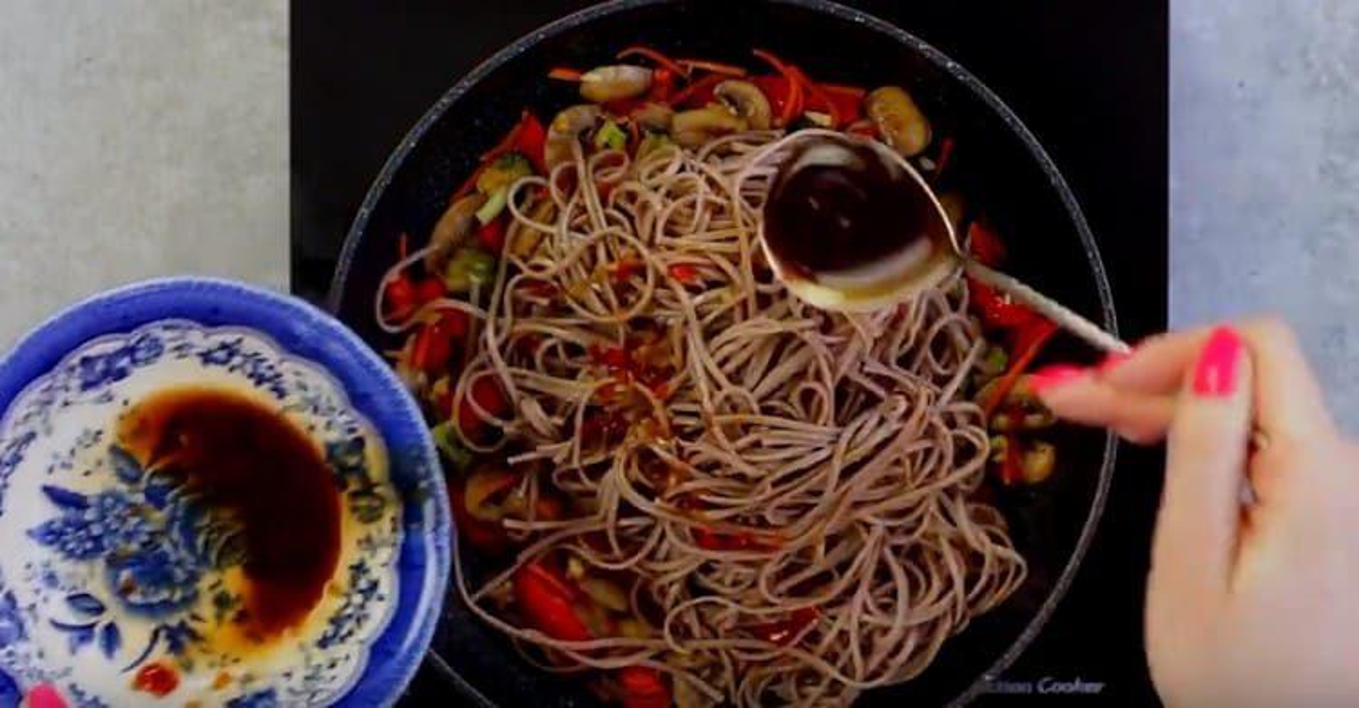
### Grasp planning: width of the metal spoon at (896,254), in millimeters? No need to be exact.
47 mm

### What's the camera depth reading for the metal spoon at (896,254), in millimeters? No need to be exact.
781 mm

